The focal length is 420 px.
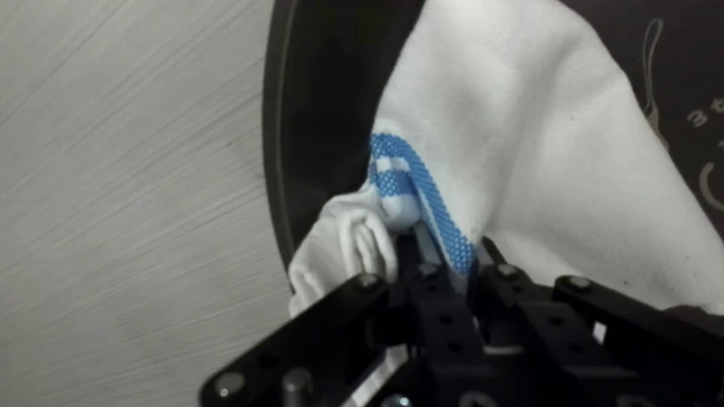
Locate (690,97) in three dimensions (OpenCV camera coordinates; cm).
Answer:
(11.2, -3.6, 14.3)

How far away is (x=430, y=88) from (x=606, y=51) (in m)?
0.060

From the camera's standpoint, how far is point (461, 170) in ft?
0.524

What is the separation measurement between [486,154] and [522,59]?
3.5 cm

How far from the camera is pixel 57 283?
1.001ft

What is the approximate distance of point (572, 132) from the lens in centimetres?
15.8

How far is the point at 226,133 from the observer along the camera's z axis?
0.676ft

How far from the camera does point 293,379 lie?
0.084 meters

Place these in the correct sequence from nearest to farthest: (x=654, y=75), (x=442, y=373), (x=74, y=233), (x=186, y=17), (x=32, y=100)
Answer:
(x=442, y=373) → (x=654, y=75) → (x=186, y=17) → (x=32, y=100) → (x=74, y=233)

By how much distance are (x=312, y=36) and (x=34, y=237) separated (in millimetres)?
259

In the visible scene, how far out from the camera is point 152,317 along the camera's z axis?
288 millimetres

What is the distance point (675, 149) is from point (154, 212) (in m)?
0.253

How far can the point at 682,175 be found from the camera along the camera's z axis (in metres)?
0.152

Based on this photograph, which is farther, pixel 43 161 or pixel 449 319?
pixel 43 161

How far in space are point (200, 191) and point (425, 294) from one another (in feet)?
0.513

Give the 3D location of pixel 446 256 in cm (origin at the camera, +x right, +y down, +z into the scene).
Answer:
(2.9, 1.8, 14.3)

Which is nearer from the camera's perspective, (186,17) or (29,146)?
(186,17)

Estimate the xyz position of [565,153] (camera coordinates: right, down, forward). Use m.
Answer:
(0.078, -0.019, 0.160)

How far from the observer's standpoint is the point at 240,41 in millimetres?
183

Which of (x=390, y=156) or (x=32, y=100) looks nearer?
(x=390, y=156)

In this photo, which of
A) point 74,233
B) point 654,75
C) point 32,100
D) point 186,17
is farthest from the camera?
point 74,233

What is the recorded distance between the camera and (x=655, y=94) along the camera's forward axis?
14.6cm

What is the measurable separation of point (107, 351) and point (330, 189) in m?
0.256
